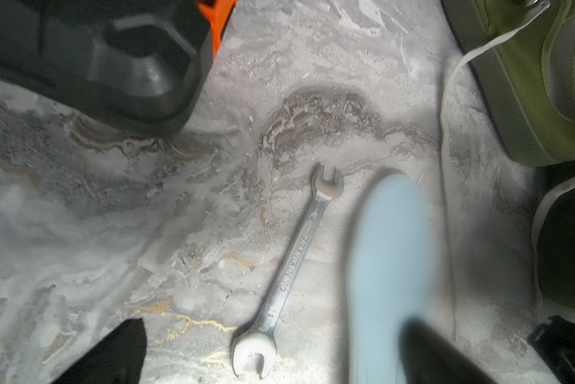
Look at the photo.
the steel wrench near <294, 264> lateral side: right
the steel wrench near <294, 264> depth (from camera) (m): 0.195
